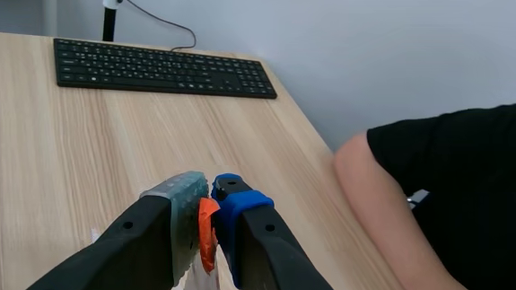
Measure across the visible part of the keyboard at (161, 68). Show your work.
Real size: about 41.2 cm
Edges: (54, 62), (267, 75)
Size in the image = sqrt((267 - 54)^2 + (75 - 62)^2) = 213 px
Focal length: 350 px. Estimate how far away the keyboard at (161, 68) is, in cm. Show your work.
Distance = focal length * real size / size in the image = 350 * 41.2 / 213 = 67.7 cm
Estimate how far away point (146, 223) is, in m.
0.090
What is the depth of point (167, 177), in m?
0.504
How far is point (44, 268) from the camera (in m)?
0.364
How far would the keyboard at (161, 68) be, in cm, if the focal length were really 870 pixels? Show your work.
Distance = focal length * real size / size in the image = 870 * 41.2 / 213 = 168.3 cm
